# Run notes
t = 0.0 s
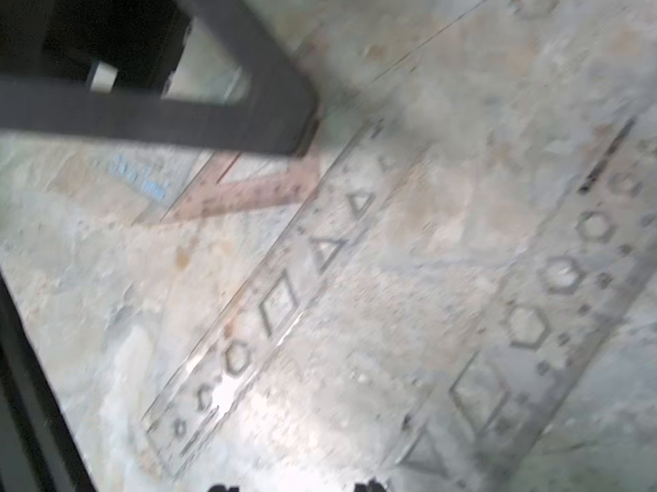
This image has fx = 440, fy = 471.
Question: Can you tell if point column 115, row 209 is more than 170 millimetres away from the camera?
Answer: Yes

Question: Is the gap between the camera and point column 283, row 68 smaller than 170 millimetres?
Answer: Yes

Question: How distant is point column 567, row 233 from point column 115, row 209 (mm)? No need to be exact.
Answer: Approx. 206 millimetres

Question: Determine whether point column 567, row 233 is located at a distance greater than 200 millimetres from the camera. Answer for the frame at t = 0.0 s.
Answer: No

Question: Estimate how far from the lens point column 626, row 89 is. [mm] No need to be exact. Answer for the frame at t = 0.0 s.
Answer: Approx. 147 millimetres

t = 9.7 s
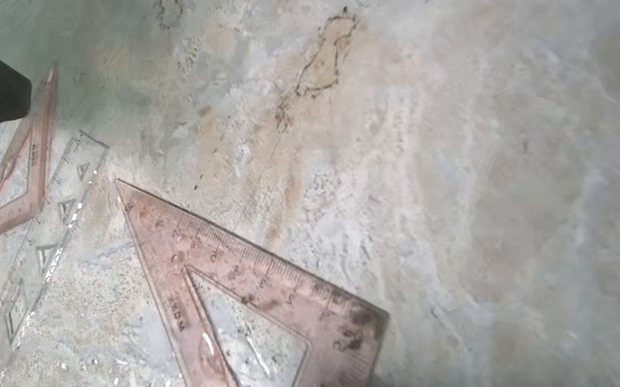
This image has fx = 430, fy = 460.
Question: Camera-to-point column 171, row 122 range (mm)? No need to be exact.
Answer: Approx. 148 millimetres

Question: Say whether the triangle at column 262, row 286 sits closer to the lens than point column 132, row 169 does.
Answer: Yes

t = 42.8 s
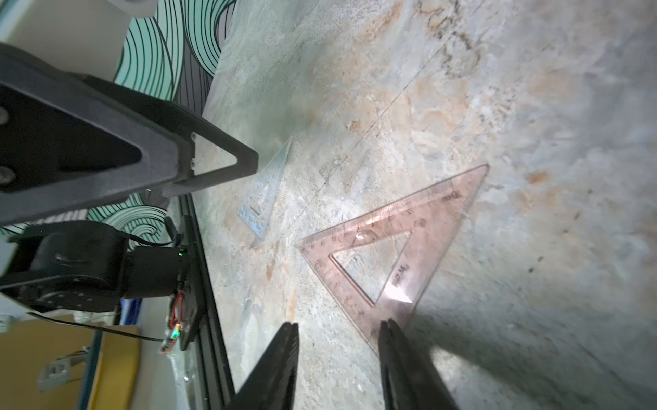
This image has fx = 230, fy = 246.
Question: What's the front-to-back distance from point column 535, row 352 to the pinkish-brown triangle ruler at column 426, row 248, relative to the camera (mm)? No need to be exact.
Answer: Approx. 26 millimetres

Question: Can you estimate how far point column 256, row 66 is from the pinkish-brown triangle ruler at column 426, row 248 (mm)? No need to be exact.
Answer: Approx. 299 millimetres

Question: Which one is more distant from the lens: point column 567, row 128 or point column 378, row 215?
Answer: Point column 378, row 215

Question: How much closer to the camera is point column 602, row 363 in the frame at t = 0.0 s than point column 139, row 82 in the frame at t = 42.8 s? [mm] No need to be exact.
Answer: 333 millimetres

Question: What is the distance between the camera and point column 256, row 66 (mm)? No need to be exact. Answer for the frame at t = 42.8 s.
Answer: Approx. 291 millimetres

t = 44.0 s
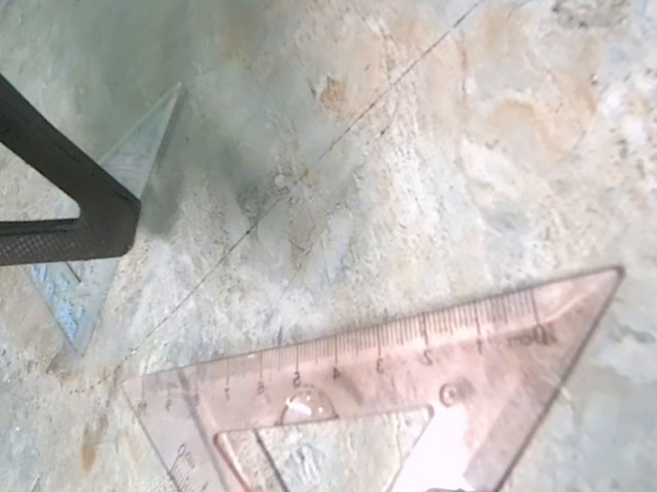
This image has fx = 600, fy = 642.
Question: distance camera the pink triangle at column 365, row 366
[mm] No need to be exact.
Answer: Approx. 114 millimetres

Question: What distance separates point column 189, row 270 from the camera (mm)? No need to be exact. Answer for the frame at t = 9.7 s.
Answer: Approx. 131 millimetres

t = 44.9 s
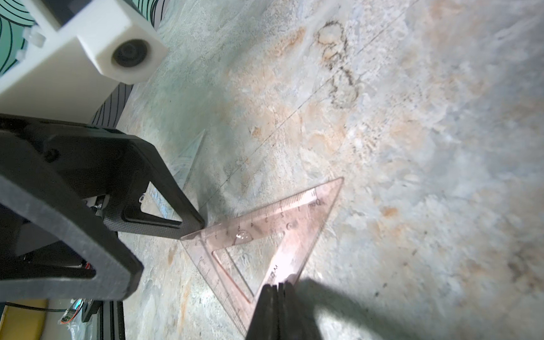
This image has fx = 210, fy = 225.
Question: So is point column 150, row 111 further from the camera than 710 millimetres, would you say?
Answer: No

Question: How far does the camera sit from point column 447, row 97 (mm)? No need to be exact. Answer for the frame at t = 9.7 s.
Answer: Approx. 111 millimetres

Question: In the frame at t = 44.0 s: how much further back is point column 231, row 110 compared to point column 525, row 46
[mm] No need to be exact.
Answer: Approx. 65 millimetres

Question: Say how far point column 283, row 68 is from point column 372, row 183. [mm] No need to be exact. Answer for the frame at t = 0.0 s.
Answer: Approx. 78 millimetres

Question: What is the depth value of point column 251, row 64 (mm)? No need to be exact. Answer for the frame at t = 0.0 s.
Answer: Approx. 96 millimetres

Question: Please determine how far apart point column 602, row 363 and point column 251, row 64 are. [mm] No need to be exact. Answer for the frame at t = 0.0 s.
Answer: Approx. 118 millimetres

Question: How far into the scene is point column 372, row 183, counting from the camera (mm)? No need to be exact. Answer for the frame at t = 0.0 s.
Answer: Approx. 170 millimetres

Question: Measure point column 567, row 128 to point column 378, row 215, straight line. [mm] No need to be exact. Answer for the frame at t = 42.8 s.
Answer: Approx. 69 millimetres

